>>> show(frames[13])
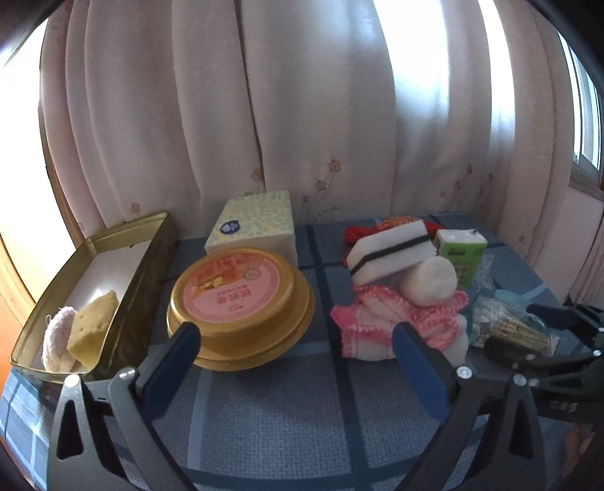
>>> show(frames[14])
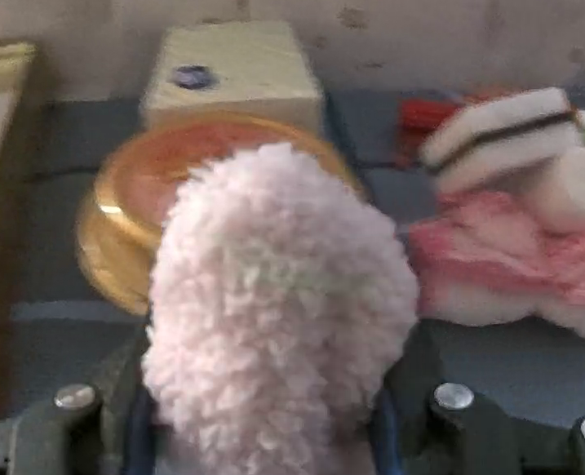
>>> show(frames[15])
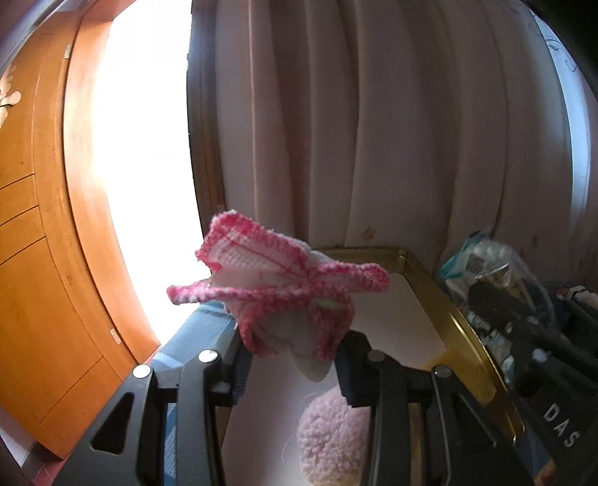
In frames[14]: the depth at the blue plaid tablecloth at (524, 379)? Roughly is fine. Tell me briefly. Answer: I'd say 19 cm.
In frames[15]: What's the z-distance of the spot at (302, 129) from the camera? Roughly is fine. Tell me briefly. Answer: It's about 23 cm away.
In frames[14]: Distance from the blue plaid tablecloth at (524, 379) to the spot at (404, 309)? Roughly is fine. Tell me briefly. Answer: approx 13 cm
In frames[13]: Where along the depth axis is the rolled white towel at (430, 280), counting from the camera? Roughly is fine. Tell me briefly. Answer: Its depth is about 12 cm.
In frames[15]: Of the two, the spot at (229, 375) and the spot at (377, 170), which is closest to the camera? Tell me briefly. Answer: Pretty sure it's the spot at (229, 375).
